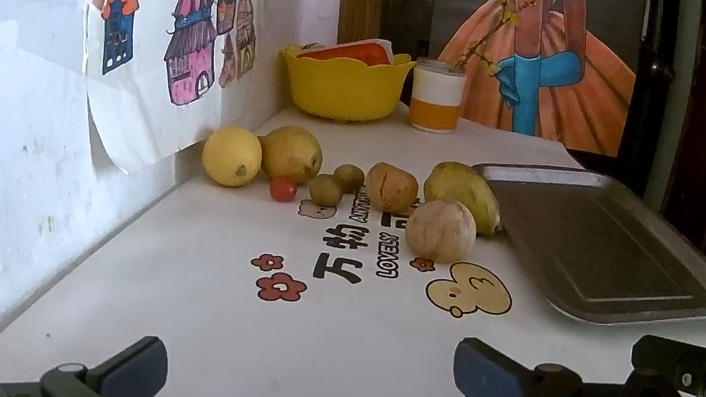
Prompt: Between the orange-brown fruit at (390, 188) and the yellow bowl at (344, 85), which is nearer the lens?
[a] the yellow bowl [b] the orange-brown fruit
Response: b

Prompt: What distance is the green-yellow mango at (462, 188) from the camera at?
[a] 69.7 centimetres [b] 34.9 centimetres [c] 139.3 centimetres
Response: b

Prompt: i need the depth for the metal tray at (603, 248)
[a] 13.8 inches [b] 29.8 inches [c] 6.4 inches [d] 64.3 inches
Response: a

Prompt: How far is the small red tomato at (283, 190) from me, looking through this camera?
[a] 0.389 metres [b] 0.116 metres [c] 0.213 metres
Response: a

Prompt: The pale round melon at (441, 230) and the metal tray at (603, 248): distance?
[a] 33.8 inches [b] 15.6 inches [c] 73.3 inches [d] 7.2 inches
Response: d

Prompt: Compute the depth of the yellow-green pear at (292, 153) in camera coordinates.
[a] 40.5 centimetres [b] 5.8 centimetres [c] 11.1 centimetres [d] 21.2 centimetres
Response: a

